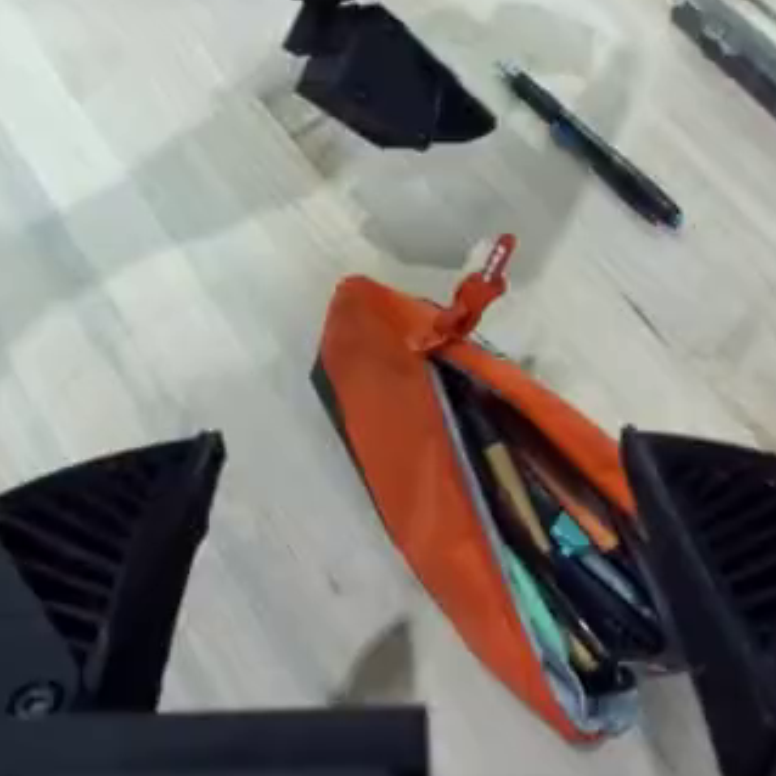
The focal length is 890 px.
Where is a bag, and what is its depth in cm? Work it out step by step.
Pixel: (487, 465)
Opposite edges: (406, 295), (622, 728)
Size in pixels = √((622 − 406)² + (728 − 295)²) = 484 px
Actual size ≈ 20.1 cm
Depth = focal length × actual size ÷ size in pixels = 890 × 20.1 ÷ 484 = 37.0 cm
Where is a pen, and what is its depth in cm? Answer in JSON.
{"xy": [580, 139], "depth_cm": 50.4}
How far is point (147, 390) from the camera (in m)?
0.479
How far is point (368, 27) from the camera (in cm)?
36.3
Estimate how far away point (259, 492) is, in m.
0.455
